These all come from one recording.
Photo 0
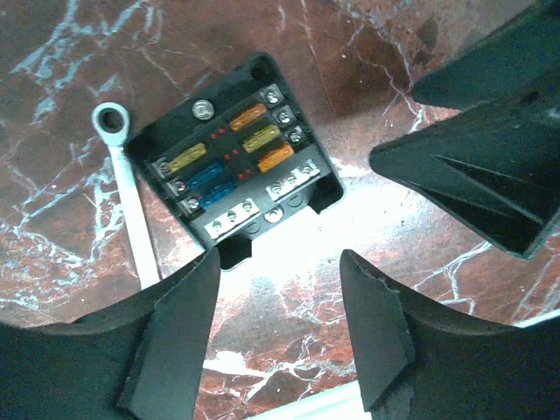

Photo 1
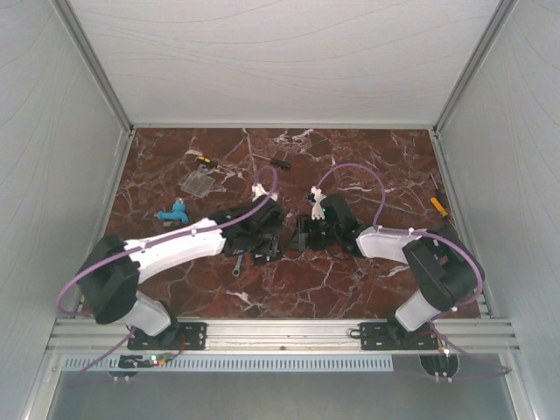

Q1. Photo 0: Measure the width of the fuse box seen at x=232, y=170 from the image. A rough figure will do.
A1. 8 centimetres

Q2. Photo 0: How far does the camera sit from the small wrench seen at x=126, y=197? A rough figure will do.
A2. 20 centimetres

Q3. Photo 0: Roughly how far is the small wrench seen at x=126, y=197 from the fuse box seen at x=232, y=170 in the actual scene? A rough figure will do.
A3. 7 centimetres

